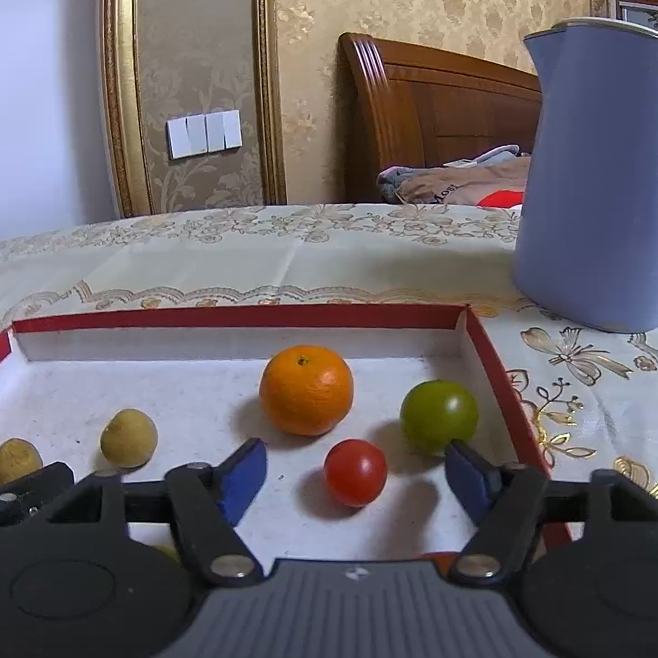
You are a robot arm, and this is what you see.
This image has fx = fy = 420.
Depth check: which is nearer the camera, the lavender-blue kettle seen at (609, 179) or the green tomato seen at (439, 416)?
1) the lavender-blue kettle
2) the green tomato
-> 2) the green tomato
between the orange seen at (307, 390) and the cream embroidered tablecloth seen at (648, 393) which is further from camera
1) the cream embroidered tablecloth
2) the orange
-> 1) the cream embroidered tablecloth
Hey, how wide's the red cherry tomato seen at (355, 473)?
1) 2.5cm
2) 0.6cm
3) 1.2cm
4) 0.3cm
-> 1) 2.5cm
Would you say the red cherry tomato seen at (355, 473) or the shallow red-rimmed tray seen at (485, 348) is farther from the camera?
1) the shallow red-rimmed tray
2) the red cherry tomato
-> 1) the shallow red-rimmed tray
